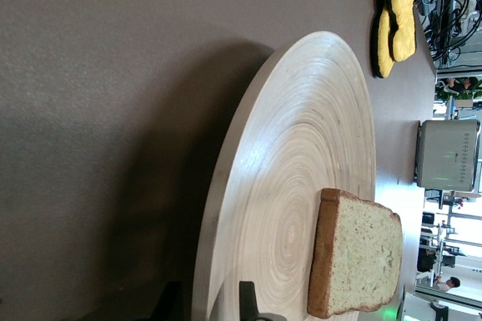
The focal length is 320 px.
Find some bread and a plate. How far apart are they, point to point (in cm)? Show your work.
Bread: pixel (363, 258), depth ≈ 32.2 cm
Plate: pixel (296, 141), depth ≈ 24.6 cm
Offset in the image plane ≈ 13.6 cm
Depth offset = 32.2 - 24.6 = 7.6 cm
Total distance = sqrt(offset in the image plane^2 + depth offset^2) = sqrt(13.6^2 + 7.6^2) = 15.6 cm
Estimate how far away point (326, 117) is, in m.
0.276
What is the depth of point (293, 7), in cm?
26.2
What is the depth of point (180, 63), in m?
0.162
